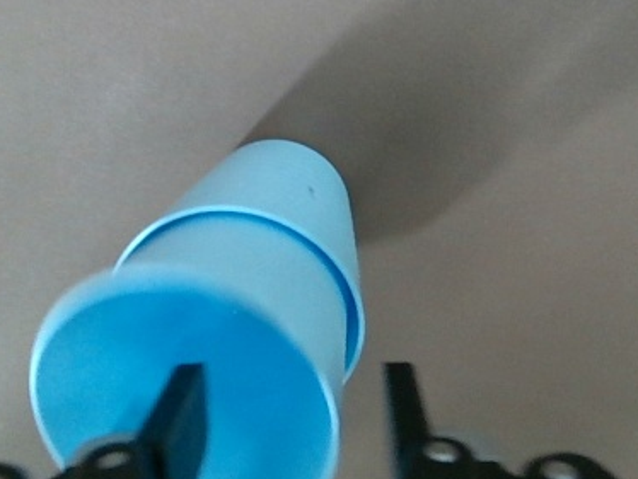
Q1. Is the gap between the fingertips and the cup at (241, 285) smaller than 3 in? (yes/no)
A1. Yes

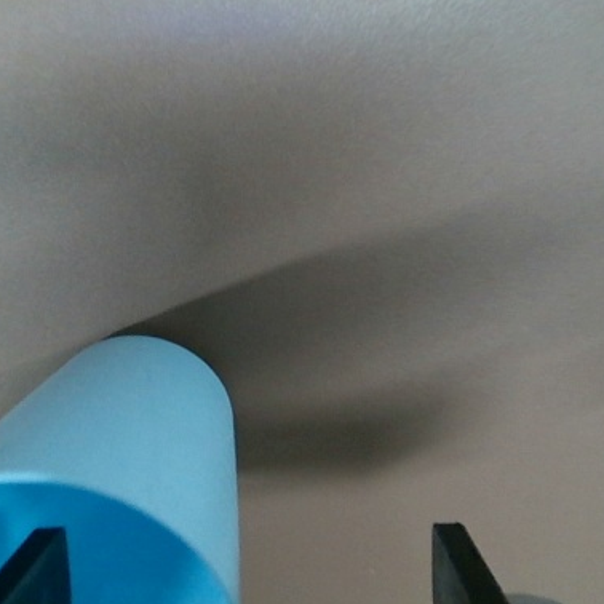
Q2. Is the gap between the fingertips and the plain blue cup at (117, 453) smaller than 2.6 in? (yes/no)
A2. Yes

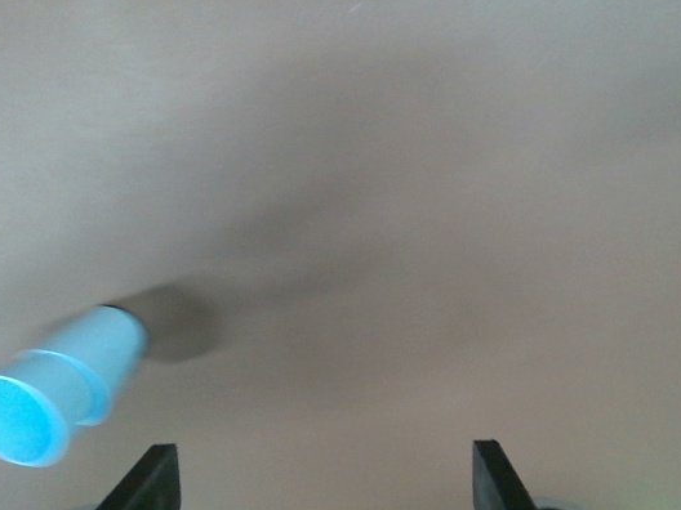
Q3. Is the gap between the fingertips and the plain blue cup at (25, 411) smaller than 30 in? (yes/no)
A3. Yes

